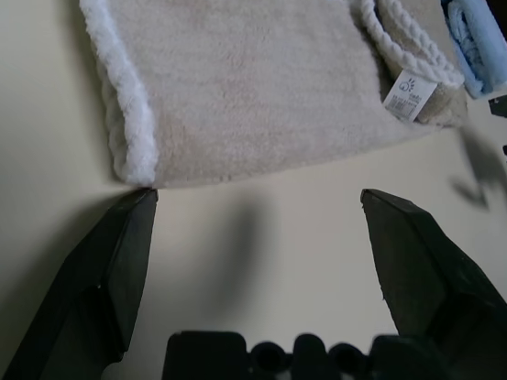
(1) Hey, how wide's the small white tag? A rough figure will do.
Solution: 26 mm
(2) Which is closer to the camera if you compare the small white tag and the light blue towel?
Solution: the small white tag
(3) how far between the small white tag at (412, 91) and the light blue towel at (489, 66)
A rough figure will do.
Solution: 305 mm
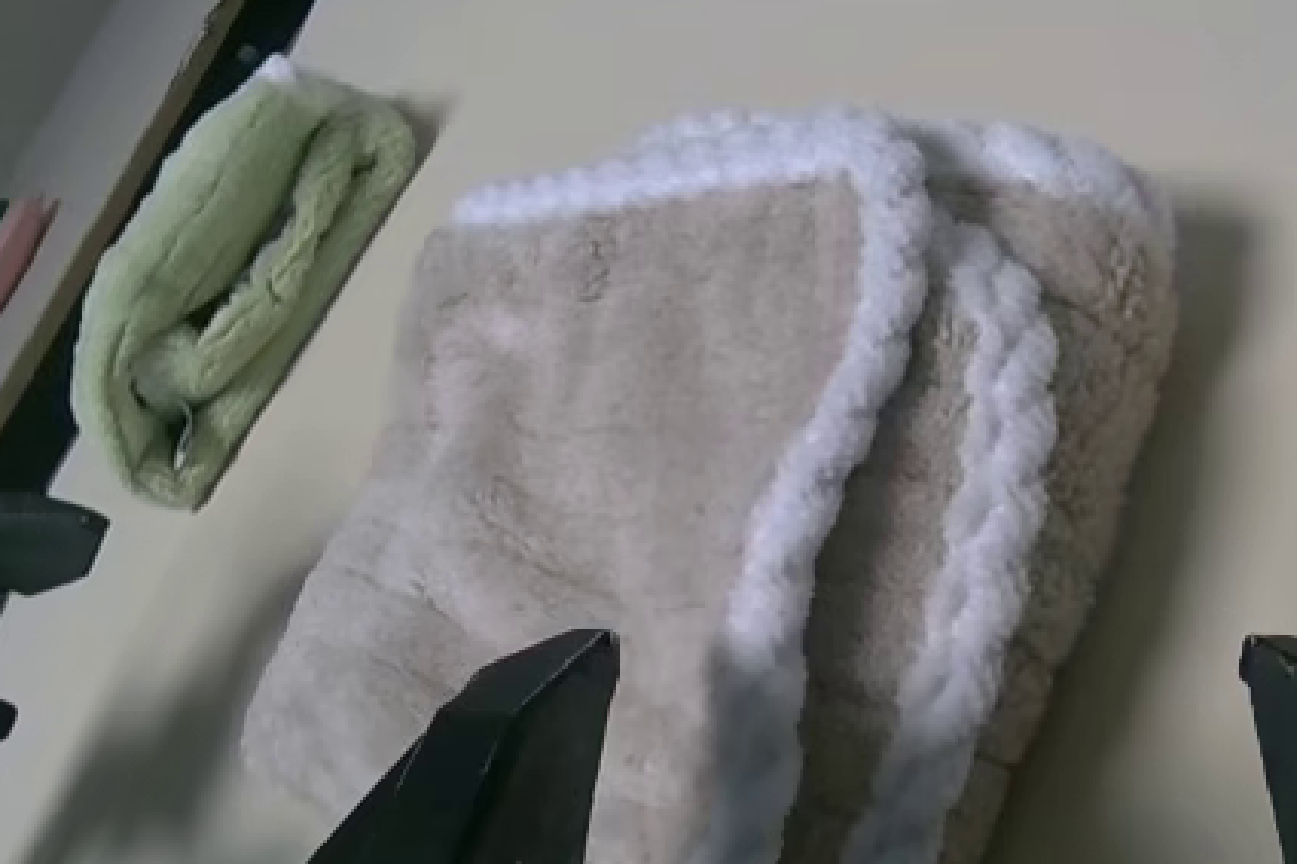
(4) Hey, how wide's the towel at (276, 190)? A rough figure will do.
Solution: 72 mm
